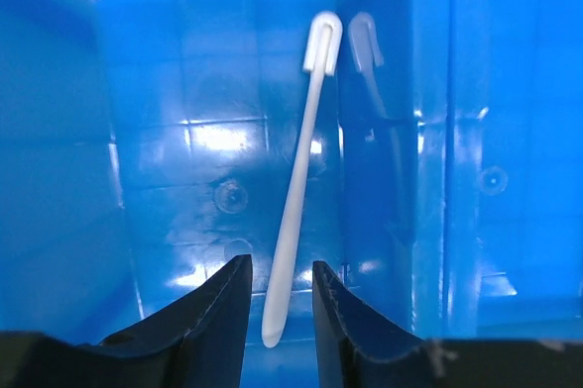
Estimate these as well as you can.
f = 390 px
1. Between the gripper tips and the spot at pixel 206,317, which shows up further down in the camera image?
the spot at pixel 206,317
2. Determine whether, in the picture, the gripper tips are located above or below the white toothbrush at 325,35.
below
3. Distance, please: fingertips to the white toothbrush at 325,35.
approx. 123mm
